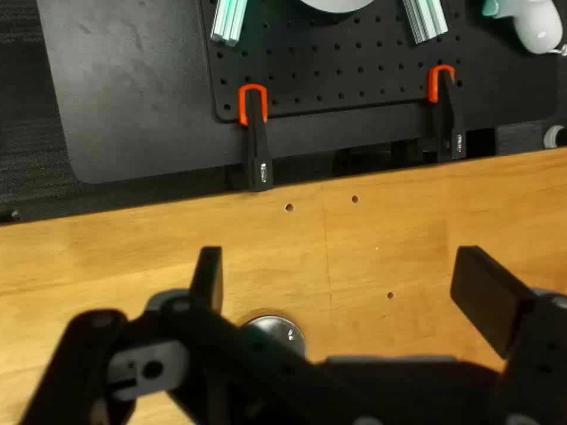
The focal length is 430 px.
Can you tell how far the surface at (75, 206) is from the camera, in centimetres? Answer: 118.0 centimetres
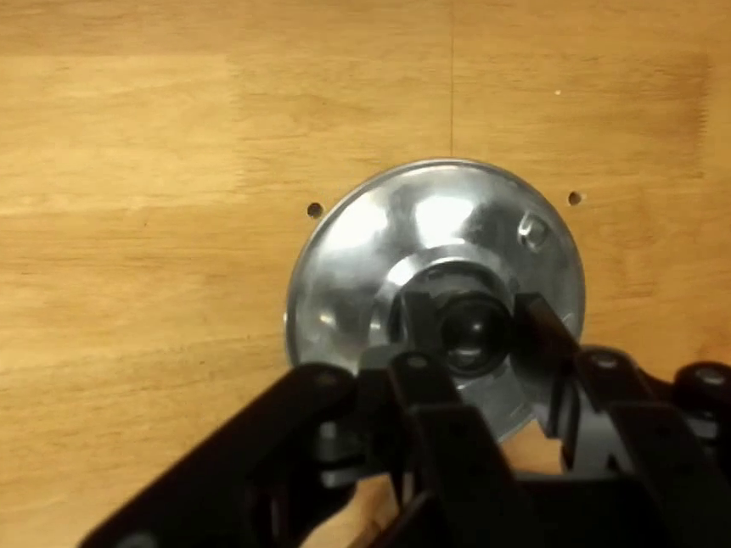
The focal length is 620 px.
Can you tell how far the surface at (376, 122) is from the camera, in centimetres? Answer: 35.4 centimetres
